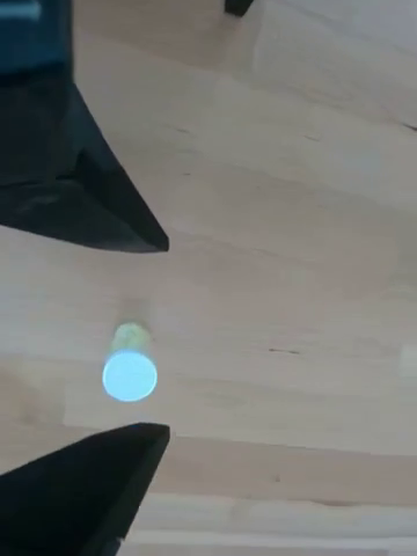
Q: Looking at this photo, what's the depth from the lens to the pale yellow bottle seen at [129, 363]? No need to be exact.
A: 18 centimeters
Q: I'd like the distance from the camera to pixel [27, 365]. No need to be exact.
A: 23 centimeters
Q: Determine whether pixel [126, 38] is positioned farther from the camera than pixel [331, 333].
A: no
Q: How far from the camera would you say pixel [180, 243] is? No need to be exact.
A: 24 centimeters
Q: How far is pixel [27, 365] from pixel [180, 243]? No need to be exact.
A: 12 centimeters
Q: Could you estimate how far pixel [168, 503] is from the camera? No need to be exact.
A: 27 centimeters
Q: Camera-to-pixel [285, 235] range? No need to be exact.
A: 25 centimeters
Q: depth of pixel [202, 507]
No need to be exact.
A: 27 centimeters
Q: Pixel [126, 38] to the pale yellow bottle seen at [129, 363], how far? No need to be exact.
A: 18 centimeters
